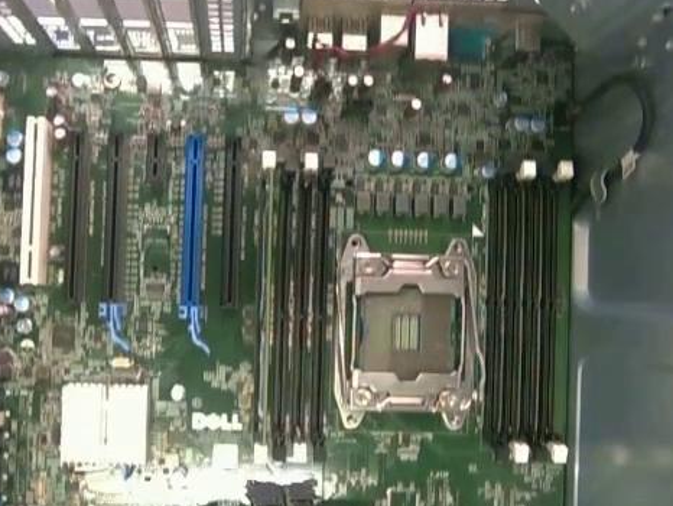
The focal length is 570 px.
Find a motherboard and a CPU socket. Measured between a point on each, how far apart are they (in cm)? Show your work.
Motherboard: at (280, 269), depth ~ 30.4 cm
CPU socket: at (406, 333), depth ~ 30.4 cm
Offset in the image plane ~ 7.5 cm
Depth offset = 30.4 - 30.4 = 0.0 cm
Total distance = sqrt(offset in the image plane**2 + depth offset**2) = sqrt(7.5**2 + 0.0**2) = 7.5 cm
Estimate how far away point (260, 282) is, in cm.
30.4
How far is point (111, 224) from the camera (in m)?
0.299
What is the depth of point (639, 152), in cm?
26.1
